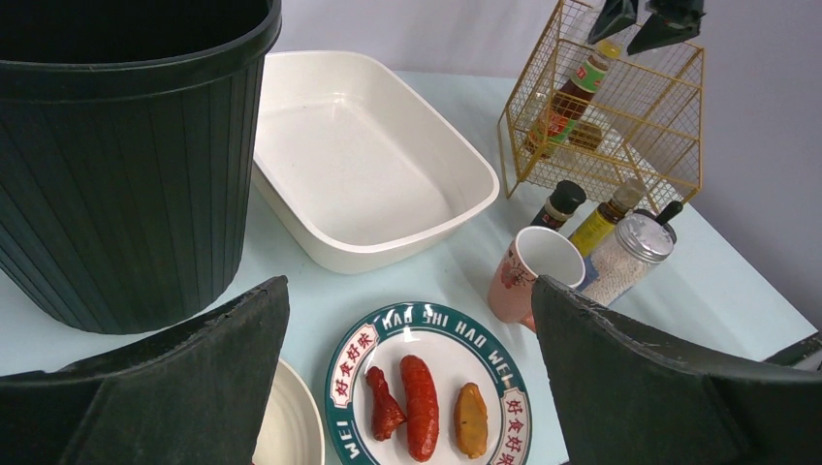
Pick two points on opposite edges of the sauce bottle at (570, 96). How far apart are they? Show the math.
True span ≈ 4.7 cm
Endpoints: (559, 89), (586, 107)
Apparent span = √((586 − 559)² + (107 − 89)²) = 32 px
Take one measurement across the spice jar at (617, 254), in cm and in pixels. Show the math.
True span ≈ 5.7 cm
Endpoints: (604, 239), (639, 280)
Apparent span = √((639 − 604)² + (280 − 239)²) = 54 px
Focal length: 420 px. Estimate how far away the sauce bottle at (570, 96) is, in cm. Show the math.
Depth = focal length × true span / apparent span = 420 × 4.7 / 32 = 61.7 cm
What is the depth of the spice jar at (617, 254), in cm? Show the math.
Depth = focal length × true span / apparent span = 420 × 5.7 / 54 = 44.3 cm
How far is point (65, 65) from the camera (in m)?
0.17
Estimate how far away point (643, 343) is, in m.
0.09
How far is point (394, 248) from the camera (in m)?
0.42
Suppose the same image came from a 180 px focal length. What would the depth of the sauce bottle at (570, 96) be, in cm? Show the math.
Depth = focal length × true span / apparent span = 180 × 4.7 / 32 = 26.4 cm
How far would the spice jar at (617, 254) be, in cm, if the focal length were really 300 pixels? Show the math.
Depth = focal length × true span / apparent span = 300 × 5.7 / 54 = 31.7 cm
